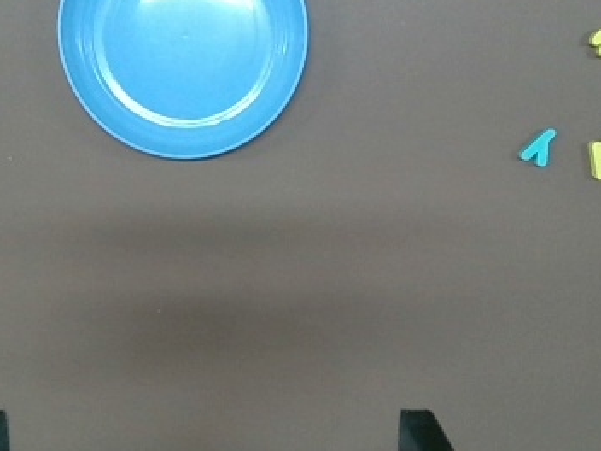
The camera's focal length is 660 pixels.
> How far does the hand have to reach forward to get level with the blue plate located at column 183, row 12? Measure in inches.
About 15.2 in
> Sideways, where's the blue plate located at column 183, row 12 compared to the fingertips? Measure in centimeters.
Left: 4.2 cm
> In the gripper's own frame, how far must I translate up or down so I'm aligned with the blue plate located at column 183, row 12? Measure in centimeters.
Up: 16.0 cm
